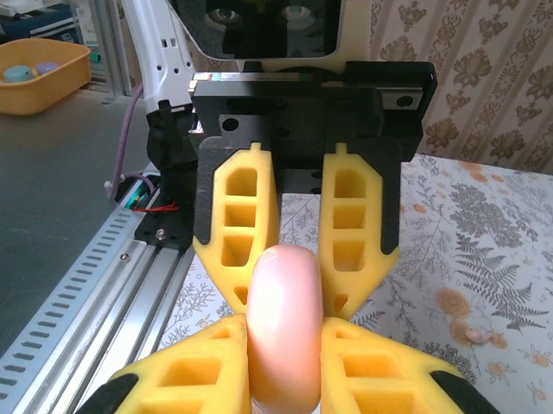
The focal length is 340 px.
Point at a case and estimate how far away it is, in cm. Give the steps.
Location: (282, 319)
Endpoints: (247, 329), (320, 329)
Span in pixels = 320 - 247 = 73 px
Real span ≈ 1.8 cm
Distance = focal length * real span / span in pixels = 340 * 1.8 / 73 = 8.4 cm
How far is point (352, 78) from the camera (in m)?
0.130
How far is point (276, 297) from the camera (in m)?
0.084
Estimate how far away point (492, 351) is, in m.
0.362
